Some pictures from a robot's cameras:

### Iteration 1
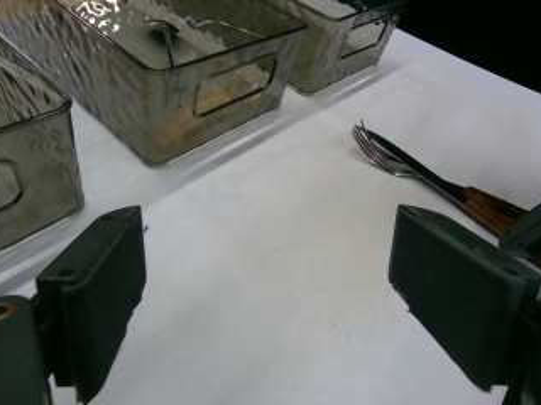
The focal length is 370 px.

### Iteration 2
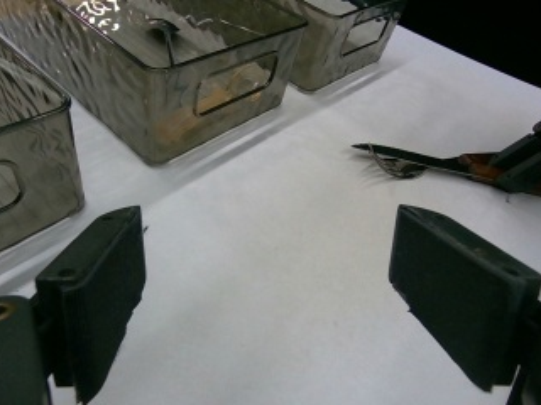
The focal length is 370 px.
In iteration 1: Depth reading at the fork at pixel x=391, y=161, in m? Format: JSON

{"estimate_m": 0.321}

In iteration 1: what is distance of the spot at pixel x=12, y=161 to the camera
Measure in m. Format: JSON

{"estimate_m": 0.158}

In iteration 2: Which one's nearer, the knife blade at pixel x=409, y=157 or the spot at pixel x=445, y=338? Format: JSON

{"estimate": "spot at pixel x=445, y=338"}

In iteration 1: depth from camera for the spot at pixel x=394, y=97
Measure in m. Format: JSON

{"estimate_m": 0.409}

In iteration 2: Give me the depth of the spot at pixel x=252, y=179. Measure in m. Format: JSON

{"estimate_m": 0.271}

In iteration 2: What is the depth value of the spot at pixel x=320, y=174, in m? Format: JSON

{"estimate_m": 0.292}

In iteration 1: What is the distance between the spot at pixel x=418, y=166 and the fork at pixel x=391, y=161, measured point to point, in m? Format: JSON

{"estimate_m": 0.022}

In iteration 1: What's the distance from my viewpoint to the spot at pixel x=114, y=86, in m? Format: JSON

{"estimate_m": 0.234}

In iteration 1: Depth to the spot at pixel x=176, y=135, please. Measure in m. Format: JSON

{"estimate_m": 0.249}

